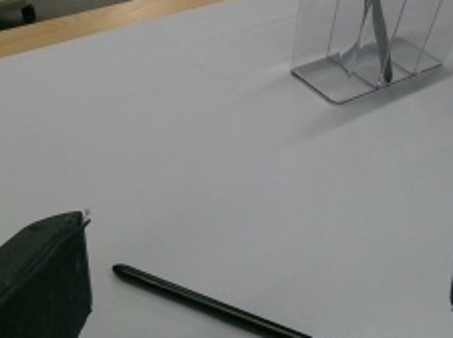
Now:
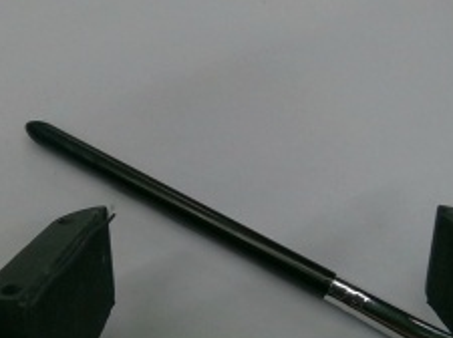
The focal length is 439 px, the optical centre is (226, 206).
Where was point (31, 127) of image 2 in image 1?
[113, 266]
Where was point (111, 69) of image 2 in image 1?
[156, 226]
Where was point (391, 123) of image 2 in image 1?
[331, 245]
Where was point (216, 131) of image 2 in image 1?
[227, 259]
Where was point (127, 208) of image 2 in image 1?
[181, 311]
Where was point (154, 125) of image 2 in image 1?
[188, 259]
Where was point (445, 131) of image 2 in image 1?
[364, 247]
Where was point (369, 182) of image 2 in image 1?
[323, 281]
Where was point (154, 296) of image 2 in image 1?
out of view
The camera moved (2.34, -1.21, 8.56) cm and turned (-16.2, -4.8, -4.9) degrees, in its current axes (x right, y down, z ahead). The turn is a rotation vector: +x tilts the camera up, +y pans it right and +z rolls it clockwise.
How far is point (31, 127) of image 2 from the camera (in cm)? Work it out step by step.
Same point in image 1: (113, 266)
Lens distortion: small
Without the rotation = (113, 266) rotated by (16.2, 4.8, 4.9) degrees = (152, 133)
Disparity in x = 152 − 31 = 121 px
Pixels from centre = 152 − 226 = -74 px
Depth = (focal length × move right − pixels from centre × move ahead) / disparity = (439 × 2.34 − (-74) × 8.56) / 121 = (1027.26 − (-633.44)) / 121 = 1660.7 / 121 = 13.7 cm
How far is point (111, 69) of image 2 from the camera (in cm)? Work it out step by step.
Same point in image 1: (156, 226)
Lens distortion: small
Without the rotation = (156, 226) rotated by (16.2, 4.8, 4.9) degrees = (196, 96)
Disparity in x = 196 − 111 = 85 px
Pixels from centre = 196 − 226 = -30 px
Depth = (focal length × move right − pixels from centre × move ahead) / disparity = (439 × 2.34 − (-30) × 8.56) / 85 = (1027.26 − (-256.8)) / 85 = 1284.06 / 85 = 15.1 cm
